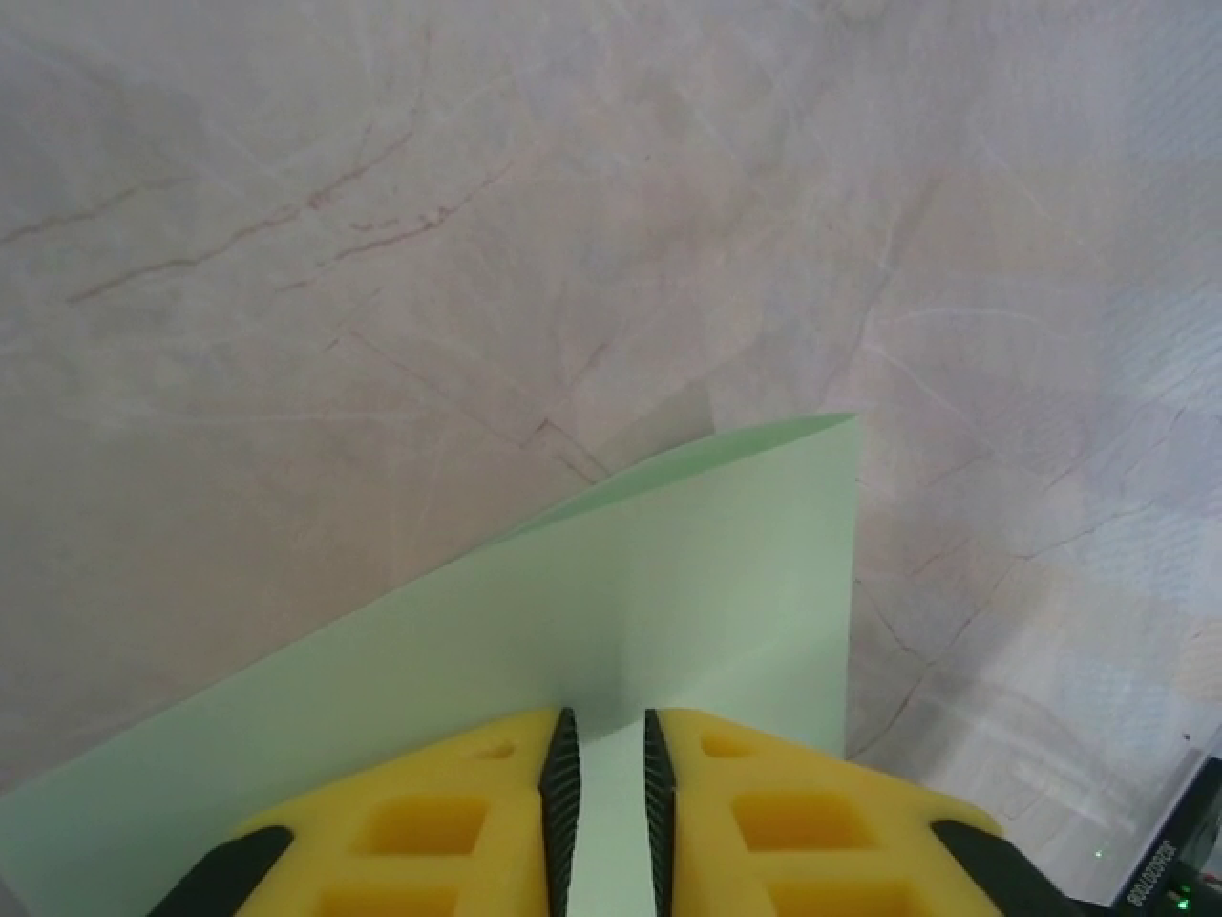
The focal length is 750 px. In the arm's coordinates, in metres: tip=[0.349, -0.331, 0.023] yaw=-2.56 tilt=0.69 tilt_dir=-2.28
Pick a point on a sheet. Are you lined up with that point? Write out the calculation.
Sheet: pixel (632, 593)
Spot straight below the gripper: (592, 733)
Offset right in the picture ≈ 0.006 m
Offset up in the picture ≈ 0.019 m
Picture right, in the arm's axes = (cos(yaw), sin(yaw)) = (cos(-2.56), sin(-2.56)) = (-0.836, -0.549)
Picture up, in the arm's axes = (-sin(yaw), cos(yaw)) = (0.549, -0.836)
Move = offset right × picture right + offset up × picture up = 0.006 × (-0.836, -0.549) + 0.019 × (0.549, -0.836) = (0.005, -0.019) m
New position = tip + move = (0.349, -0.331) + (0.005, -0.019) = (0.354, -0.350) m
Distance to move = √(0.005² + (-0.019)²) = 0.01965 m
Lined up (within 0.02 m)? 0.01965 < 0.02, so yes
